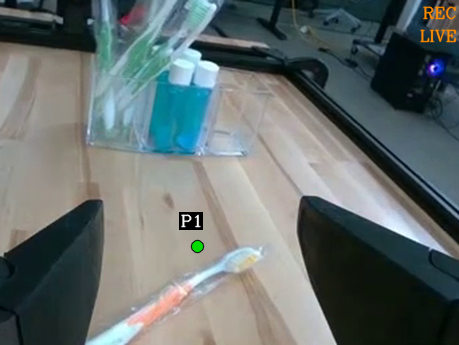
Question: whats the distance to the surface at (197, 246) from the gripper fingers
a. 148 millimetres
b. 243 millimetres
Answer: b. 243 millimetres

